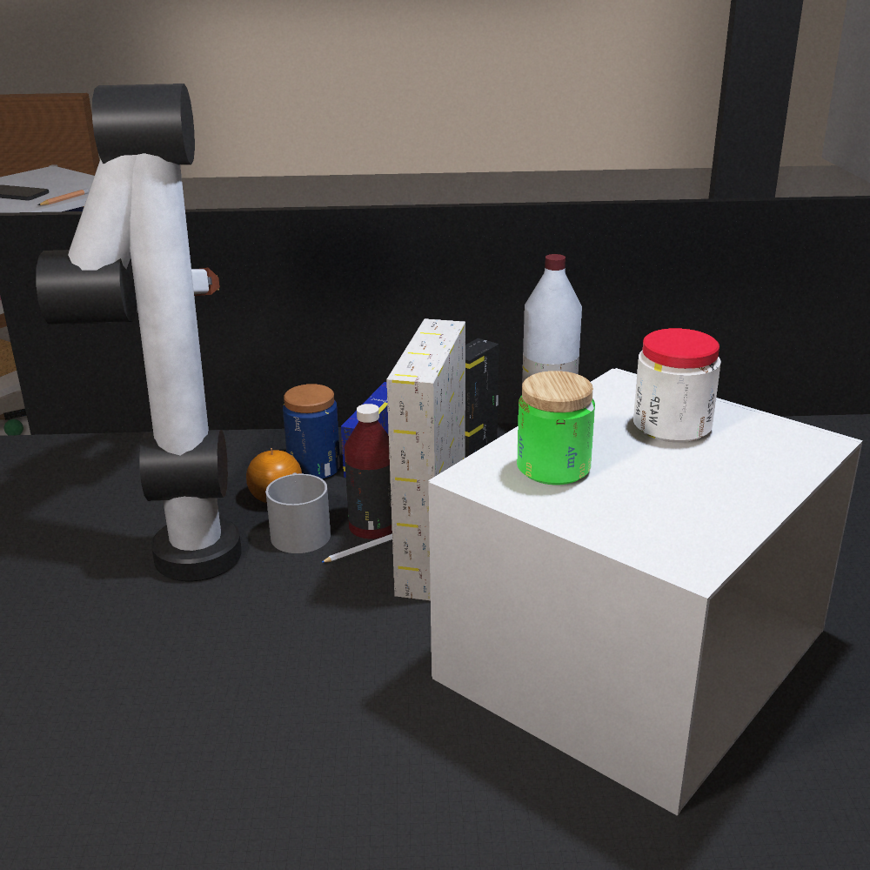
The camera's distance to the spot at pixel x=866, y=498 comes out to 152 cm.
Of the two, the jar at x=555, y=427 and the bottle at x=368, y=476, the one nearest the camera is the jar.
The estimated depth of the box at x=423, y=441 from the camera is 120 cm.
